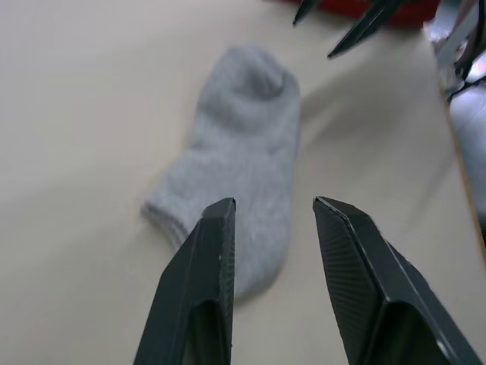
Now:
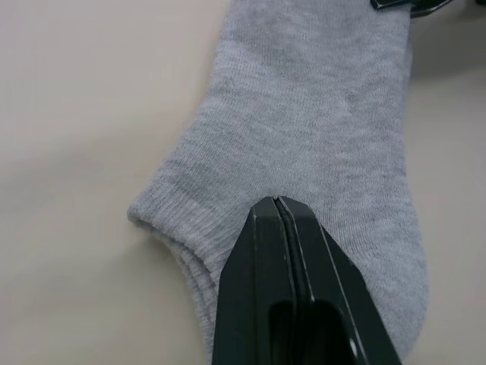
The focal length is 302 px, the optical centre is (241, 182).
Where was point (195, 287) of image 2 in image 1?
moved
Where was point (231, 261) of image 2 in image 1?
on the gripper
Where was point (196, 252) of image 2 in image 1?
moved
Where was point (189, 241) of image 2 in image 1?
moved
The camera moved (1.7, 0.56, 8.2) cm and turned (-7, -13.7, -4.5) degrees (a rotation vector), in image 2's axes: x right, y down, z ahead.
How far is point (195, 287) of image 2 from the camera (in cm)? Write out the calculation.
In image 1: it moved, so can't triangulate
Estimated depth ≈ 8.3 cm
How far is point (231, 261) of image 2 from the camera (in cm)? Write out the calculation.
In image 1: it moves with the camera, so can't triangulate
Estimated depth ≈ 6.6 cm
